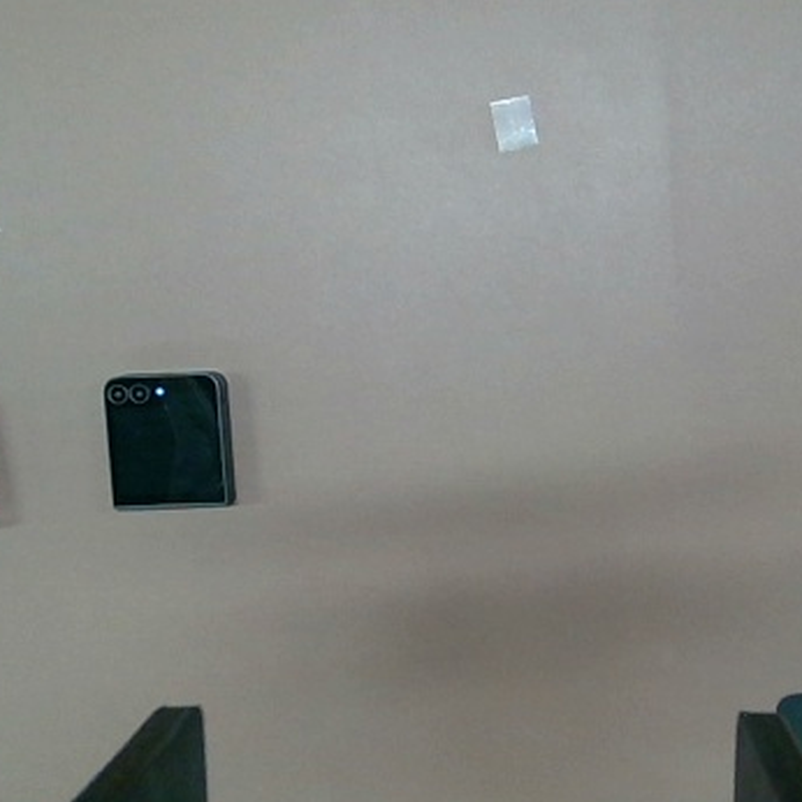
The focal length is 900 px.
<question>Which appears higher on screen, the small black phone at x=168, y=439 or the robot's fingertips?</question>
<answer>The small black phone at x=168, y=439</answer>
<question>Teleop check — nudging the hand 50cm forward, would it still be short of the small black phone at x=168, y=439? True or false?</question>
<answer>False</answer>
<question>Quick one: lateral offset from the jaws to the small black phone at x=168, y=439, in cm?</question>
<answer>21.5 to the left</answer>
